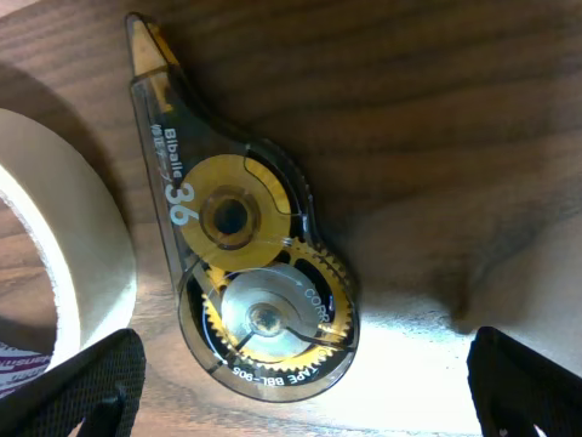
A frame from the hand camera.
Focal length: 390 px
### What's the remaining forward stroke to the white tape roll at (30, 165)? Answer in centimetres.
About 1.9 cm.

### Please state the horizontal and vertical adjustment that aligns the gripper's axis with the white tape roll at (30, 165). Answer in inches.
Left by 2.6 in and up by 1.7 in.

